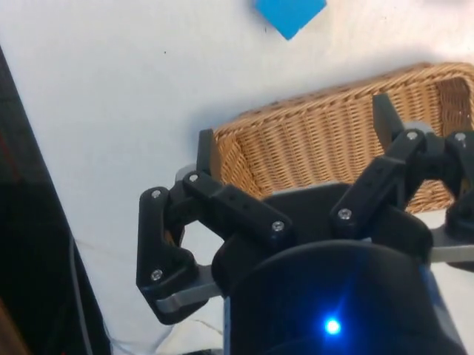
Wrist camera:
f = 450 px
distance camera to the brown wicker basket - 54.7 cm
